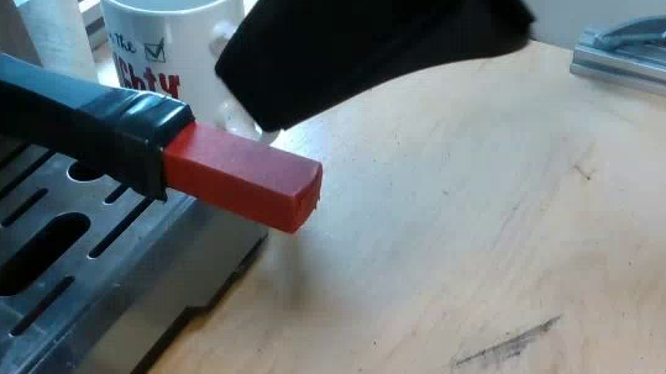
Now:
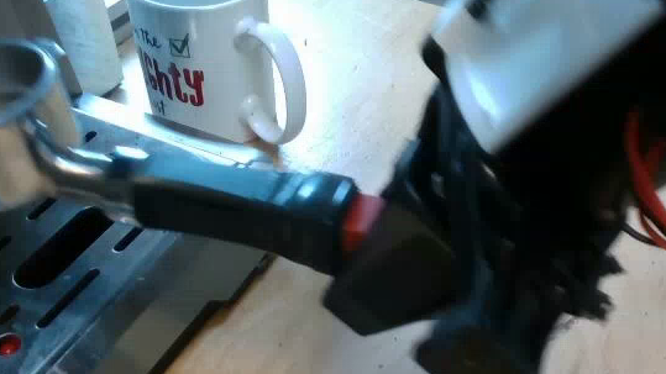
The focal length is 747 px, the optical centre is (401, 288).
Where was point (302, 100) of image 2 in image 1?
hidden
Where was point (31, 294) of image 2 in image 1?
[4, 301]
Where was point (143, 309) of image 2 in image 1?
[119, 315]
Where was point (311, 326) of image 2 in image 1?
[291, 331]
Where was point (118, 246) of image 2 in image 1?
[93, 252]
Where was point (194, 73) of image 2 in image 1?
[170, 78]
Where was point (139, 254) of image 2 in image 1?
[115, 260]
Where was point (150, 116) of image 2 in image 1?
hidden
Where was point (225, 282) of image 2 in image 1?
[203, 287]
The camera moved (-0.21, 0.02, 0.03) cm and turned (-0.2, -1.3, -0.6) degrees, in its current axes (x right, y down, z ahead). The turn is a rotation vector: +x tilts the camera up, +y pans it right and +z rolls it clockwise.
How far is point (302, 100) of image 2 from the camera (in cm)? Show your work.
In image 1: hidden, so can't triangulate
Depth ≈ 43.7 cm
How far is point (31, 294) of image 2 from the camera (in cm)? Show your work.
In image 1: (4, 301)
Lens distortion: small
Without the rotation = (4, 301) rotated by (0.2, 1.3, 0.6) degrees = (25, 294)
Shift in x = 25 − 31 = -6 px, too small to triangulate
Depth ≈ 31.7 cm
